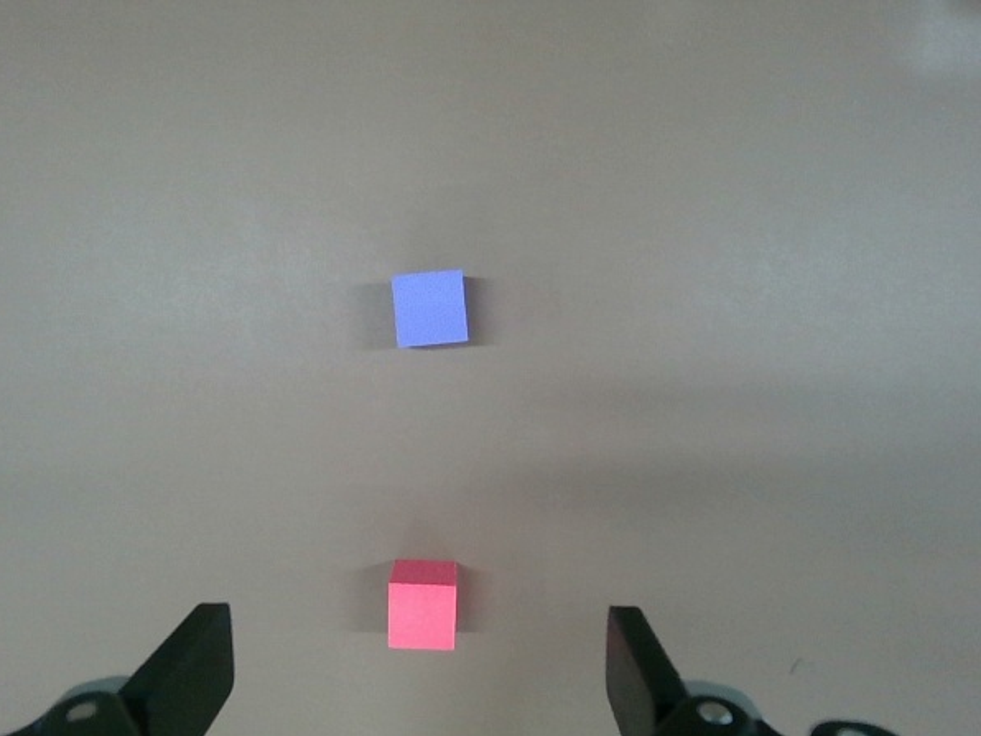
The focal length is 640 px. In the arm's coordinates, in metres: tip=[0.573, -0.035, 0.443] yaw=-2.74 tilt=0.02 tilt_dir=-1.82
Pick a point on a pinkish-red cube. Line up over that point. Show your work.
Pinkish-red cube: pixel (423, 601)
Spot straight below the gripper: (444, 433)
Error right in the picture ≈ -0.021 m
Error up in the picture ≈ -0.144 m
Picture right, in the arm's axes = (cos(yaw), sin(yaw)) = (cos(-2.74), sin(-2.74)) = (-0.920, -0.391)
Picture up, in the arm's axes = (-sin(yaw), cos(yaw)) = (0.391, -0.920)
Move = error right × picture right + error up × picture up = -0.021 × (-0.920, -0.391) + (-0.144) × (0.391, -0.920) = (-0.037, 0.141) m
Goal = tip + move = (0.573, -0.035) + (-0.037, 0.141) = (0.536, 0.106) m
Distance to move = √((-0.037)² + 0.141²) = 0.146 m
Lined up before moving (within 0.02 m)? 0.146 ≥ 0.02, so no
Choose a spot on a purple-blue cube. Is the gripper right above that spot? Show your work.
Purple-blue cube: pixel (428, 310)
Spot straight below the gripper: (444, 433)
Error right in the picture ≈ -0.010 m
Error up in the picture ≈ 0.113 m
Picture right, in the arm's axes = (cos(yaw), sin(yaw)) = (cos(-2.74), sin(-2.74)) = (-0.920, -0.391)
Picture up, in the arm's axes = (-sin(yaw), cos(yaw)) = (0.391, -0.920)
Move = error right × picture right + error up × picture up = -0.010 × (-0.920, -0.391) + 0.113 × (0.391, -0.920) = (0.053, -0.100) m
Goal = tip + move = (0.573, -0.035) + (0.053, -0.100) = (0.626, -0.135) m
Distance to move = √(0.053² + (-0.100)²) = 0.113 m
Lined up (within 0.02 m)? 0.113 ≥ 0.02, so no
